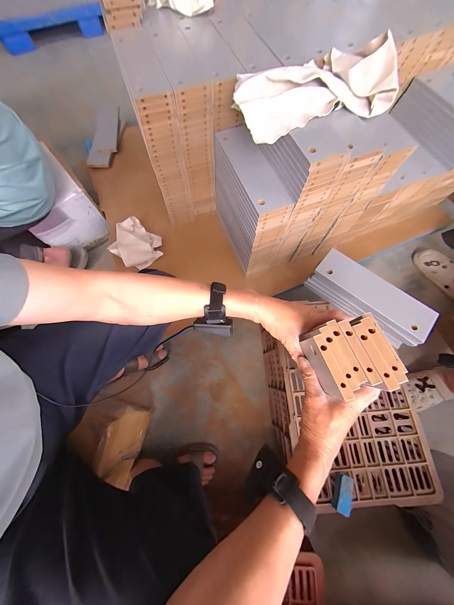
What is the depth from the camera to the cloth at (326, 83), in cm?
40.7
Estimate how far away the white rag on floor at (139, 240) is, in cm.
70.4
